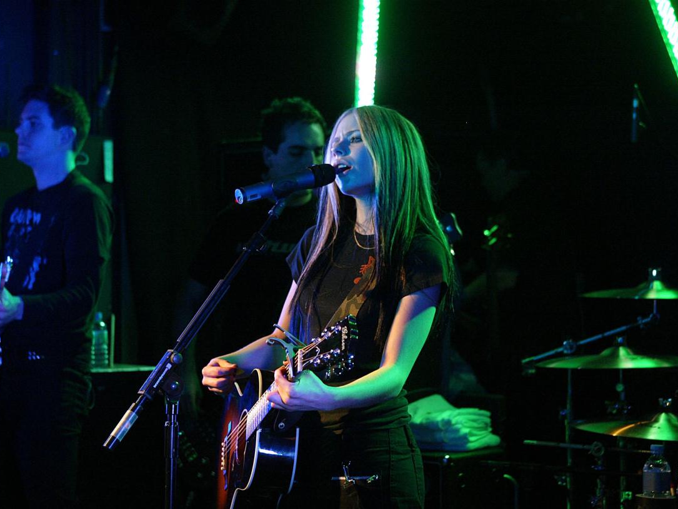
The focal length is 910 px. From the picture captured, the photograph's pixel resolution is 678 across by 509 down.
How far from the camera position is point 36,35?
18.8 feet

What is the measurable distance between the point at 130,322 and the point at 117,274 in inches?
11.9

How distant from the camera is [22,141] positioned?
4.09 meters

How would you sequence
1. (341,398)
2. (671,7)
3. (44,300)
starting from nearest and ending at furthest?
(341,398) < (44,300) < (671,7)

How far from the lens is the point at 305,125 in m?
4.24

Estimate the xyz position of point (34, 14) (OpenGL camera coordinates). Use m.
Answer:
(-1.94, 1.53, -5.73)

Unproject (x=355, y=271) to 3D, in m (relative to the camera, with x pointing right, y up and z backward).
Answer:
(0.05, -0.05, -2.62)

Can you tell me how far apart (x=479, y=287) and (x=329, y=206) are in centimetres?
327

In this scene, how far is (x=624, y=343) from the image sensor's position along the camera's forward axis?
4027mm

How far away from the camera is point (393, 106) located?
5.40m

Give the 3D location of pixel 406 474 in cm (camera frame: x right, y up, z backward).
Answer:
(18, -60, -245)

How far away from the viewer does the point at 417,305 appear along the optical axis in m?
2.46

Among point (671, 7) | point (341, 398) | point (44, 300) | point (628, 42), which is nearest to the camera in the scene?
point (341, 398)

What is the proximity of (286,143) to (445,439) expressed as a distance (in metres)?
1.55

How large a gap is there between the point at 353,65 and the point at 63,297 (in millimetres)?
2309

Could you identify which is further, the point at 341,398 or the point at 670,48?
the point at 670,48

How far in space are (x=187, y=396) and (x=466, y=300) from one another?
2485 millimetres

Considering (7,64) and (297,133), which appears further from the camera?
(7,64)

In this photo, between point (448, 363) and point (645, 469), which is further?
point (448, 363)

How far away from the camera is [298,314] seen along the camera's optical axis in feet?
8.98

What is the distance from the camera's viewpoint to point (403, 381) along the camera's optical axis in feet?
7.86

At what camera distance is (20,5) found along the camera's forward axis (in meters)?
5.68

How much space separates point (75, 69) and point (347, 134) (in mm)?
3712
